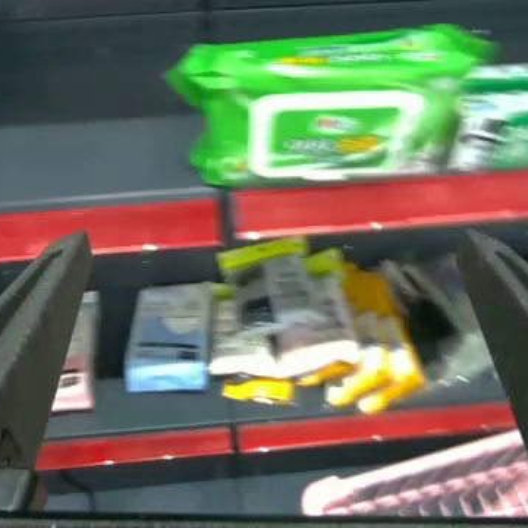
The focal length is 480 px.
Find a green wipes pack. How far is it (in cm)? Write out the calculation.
Position in the image: (329, 107)
Edges: (327, 37), (339, 177)
Size in the image = √((339 - 327)² + (177 - 37)²) = 141 px
Physical size ≈ 10.1 cm
Depth = focal length · physical size / size in the image = 480 · 10.1 / 141 = 34.4 cm
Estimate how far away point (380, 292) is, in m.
0.762
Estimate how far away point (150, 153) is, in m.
0.427
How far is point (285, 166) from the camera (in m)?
0.357
